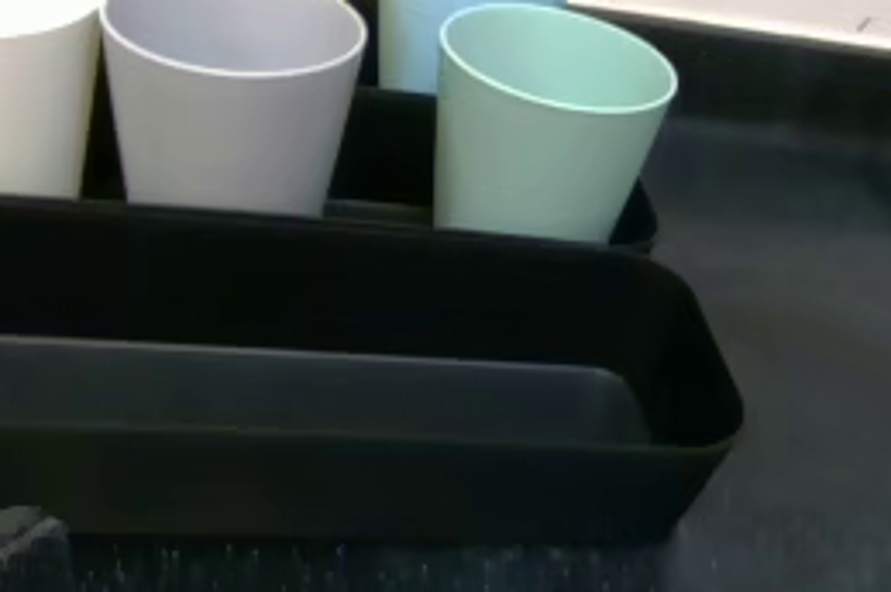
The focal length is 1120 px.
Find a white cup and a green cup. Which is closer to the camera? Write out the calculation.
White cup: at (5, 111), depth ≈ 31.2 cm
Green cup: at (548, 163), depth ≈ 34.9 cm
Compare the depths: 31.2 < 34.9
Answer: white cup
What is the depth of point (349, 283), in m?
0.342
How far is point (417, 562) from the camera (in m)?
0.300
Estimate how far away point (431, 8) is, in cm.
41.6
